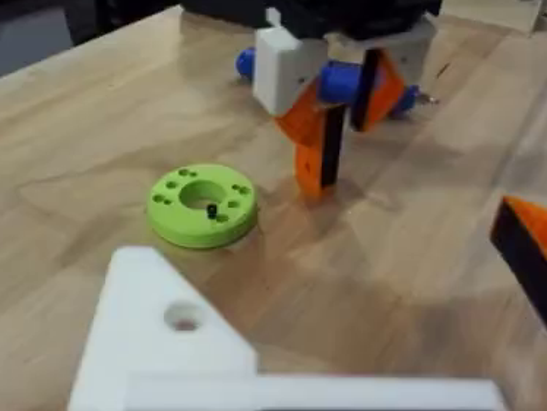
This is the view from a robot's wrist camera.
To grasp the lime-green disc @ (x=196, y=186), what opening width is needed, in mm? Something like 87 millimeters.
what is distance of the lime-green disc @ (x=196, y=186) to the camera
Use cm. About 44.7 centimeters from the camera.
